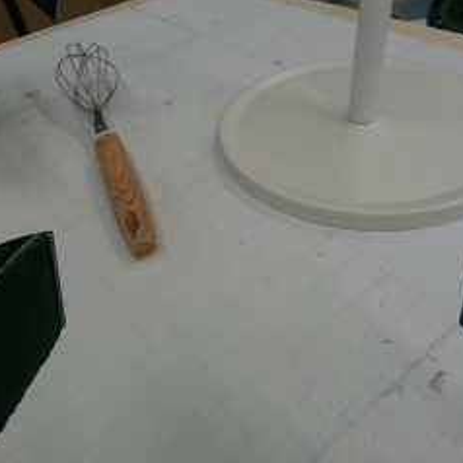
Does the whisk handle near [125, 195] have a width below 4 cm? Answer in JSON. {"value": true}
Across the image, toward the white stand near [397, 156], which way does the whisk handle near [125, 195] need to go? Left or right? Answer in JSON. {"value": "right"}
